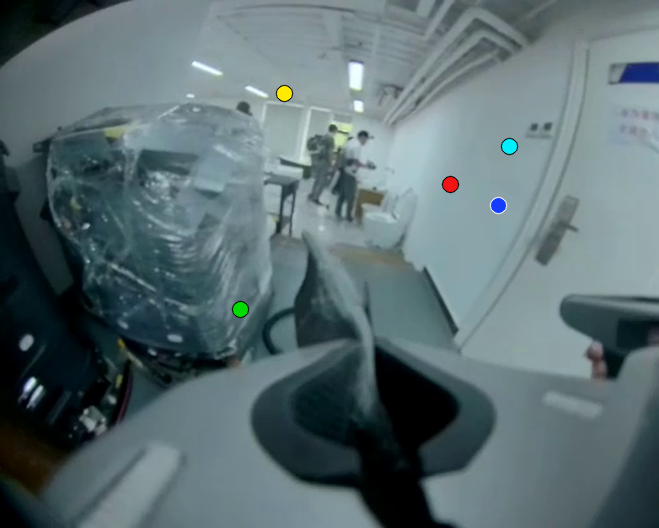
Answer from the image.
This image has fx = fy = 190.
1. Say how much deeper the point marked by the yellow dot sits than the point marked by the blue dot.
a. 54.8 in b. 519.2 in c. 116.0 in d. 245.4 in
c
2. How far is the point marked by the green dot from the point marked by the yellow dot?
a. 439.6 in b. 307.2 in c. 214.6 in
c
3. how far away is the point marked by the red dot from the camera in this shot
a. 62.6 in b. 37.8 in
a
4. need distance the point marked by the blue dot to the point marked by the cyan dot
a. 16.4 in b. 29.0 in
a
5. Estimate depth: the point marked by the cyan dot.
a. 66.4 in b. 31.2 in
b
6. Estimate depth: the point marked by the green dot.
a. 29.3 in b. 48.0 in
a
